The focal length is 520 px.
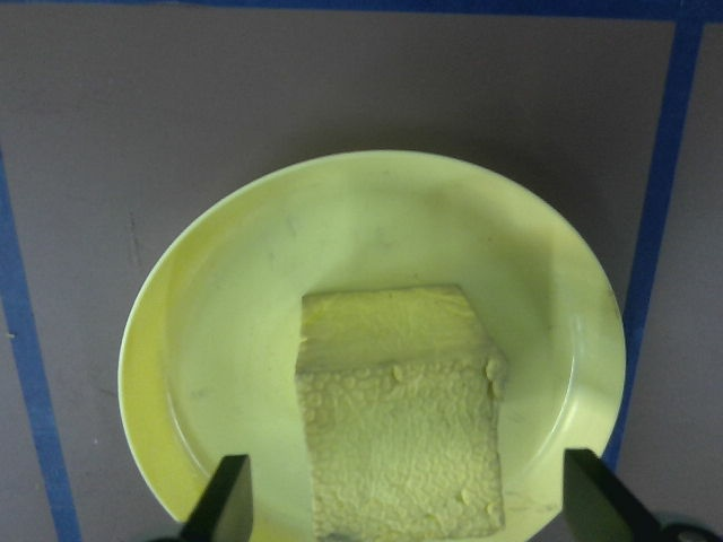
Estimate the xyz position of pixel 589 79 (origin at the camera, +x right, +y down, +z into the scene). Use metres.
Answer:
(0.076, -0.065, 0.178)

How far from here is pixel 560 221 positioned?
173mm

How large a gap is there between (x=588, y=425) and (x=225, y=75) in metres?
0.189

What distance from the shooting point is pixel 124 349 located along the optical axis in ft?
0.582

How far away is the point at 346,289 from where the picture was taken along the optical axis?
194 mm

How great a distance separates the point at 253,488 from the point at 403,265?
11.4 cm

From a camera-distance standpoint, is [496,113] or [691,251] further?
[691,251]

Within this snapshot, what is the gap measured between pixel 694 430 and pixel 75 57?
282 millimetres

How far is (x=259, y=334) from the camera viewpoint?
0.650ft

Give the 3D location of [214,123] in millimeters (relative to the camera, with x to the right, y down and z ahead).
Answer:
(-51, -49, 174)

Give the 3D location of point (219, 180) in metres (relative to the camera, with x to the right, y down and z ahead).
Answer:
(-0.050, -0.031, 0.180)

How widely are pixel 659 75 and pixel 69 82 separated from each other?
19.6cm

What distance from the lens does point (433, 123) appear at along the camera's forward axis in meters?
0.179

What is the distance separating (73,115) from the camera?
0.170 meters

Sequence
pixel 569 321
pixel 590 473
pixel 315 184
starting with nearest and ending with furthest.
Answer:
1. pixel 590 473
2. pixel 315 184
3. pixel 569 321

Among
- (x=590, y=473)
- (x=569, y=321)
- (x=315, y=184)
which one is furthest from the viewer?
(x=569, y=321)

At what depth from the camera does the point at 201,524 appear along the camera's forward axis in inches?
4.39

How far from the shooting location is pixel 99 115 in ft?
0.559

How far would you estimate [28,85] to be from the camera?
0.166 m

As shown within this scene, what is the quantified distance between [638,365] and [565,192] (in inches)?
3.29

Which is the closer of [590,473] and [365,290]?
[590,473]

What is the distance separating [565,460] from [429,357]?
1.88 inches

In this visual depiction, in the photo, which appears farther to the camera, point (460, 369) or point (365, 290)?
point (365, 290)
